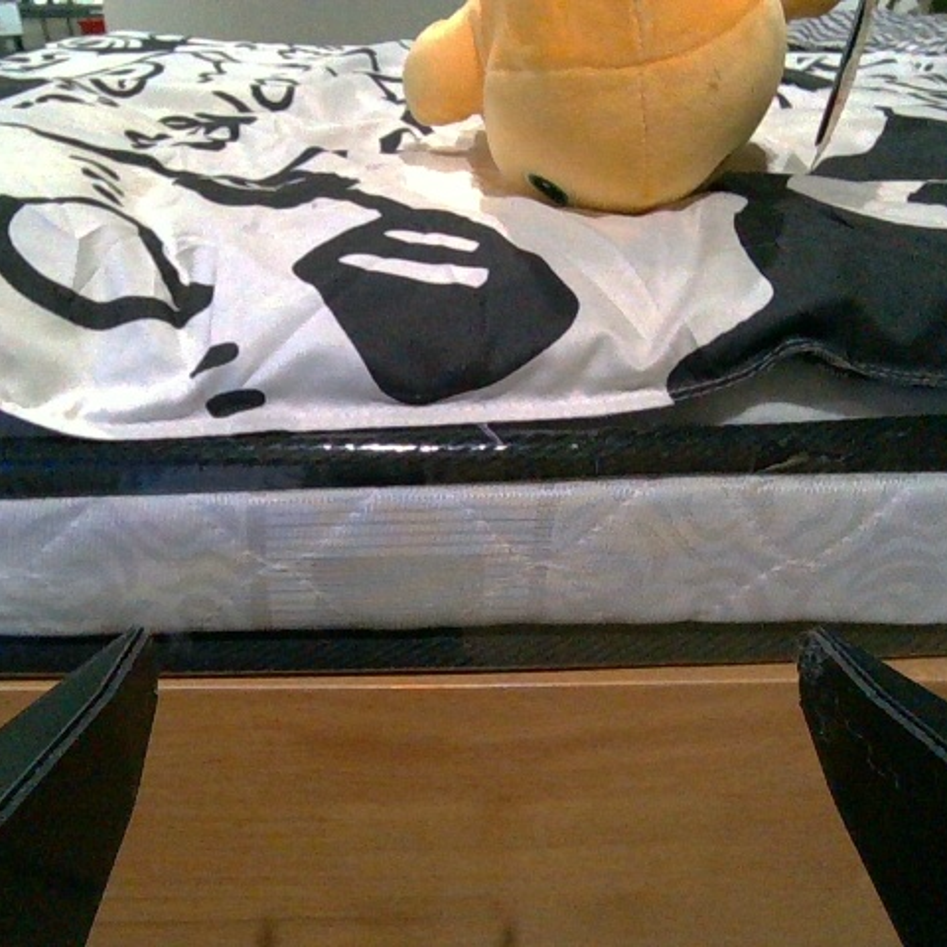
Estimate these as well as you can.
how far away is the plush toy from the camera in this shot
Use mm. Maybe 244 mm.
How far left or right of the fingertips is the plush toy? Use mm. Best guess: 55 mm to the right.
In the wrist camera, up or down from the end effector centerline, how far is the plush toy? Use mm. A correction of 50 mm up.
